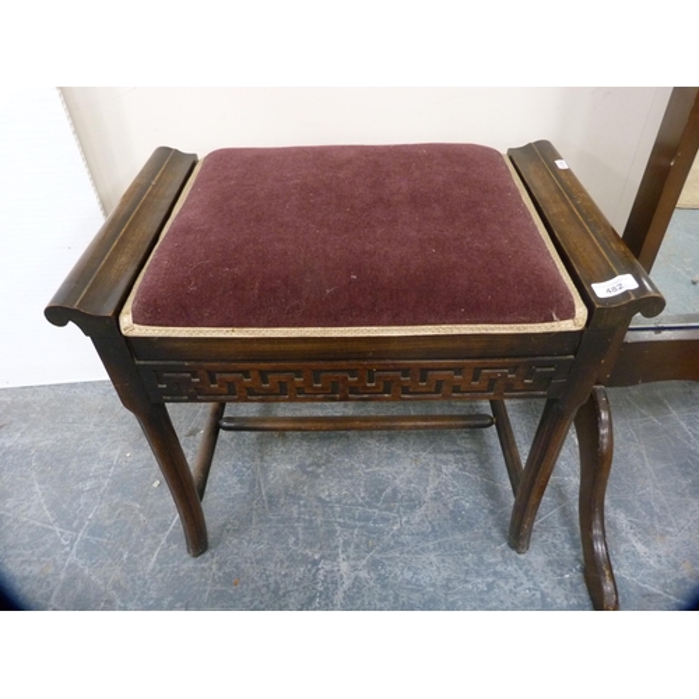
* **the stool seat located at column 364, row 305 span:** 0.57 metres
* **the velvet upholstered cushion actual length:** 0.38 metres
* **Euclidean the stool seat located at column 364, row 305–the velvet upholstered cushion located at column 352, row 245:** 0.07 metres
